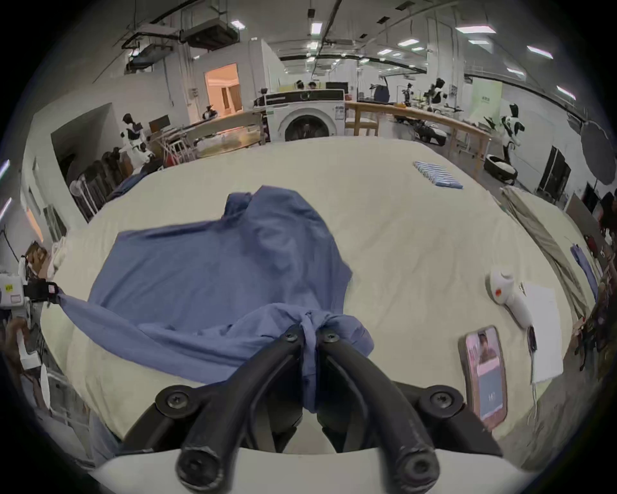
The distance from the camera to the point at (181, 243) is 14.0 inches.
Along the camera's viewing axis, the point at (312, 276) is 10.8 inches out.
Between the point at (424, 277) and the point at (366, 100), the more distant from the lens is the point at (366, 100).
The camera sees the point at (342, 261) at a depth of 11.3 inches.
